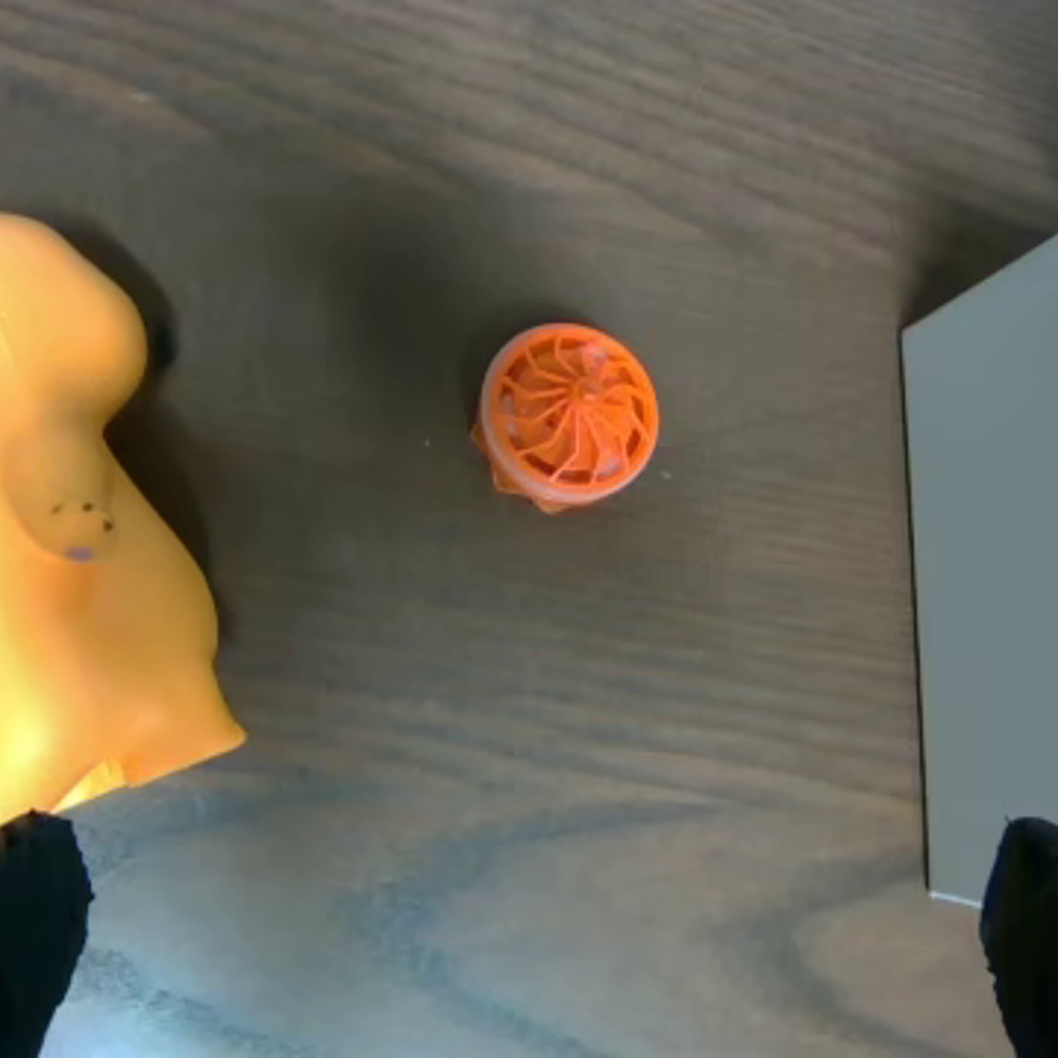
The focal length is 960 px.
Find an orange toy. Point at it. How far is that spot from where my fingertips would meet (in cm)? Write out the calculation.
Where the fingertips would meet: pixel (512, 869), depth ≈ 9.5 cm
Orange toy: pixel (568, 401), depth ≈ 26.6 cm
Forward = object depth - fingertip depth = 26.6 - 9.5 = 17.1 cm
Right of the fingertips ≈ 1.4 cm
Down from the fingertips ≈ -7.0 cm
Total distance = sqrt(forward^2 + right^2 + down^2) = sqrt(17.1^2 + 1.4^2 + (-7.0)^2) = 18.5 cm
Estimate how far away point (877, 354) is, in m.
0.328
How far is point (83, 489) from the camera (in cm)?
19.1
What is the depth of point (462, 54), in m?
0.310
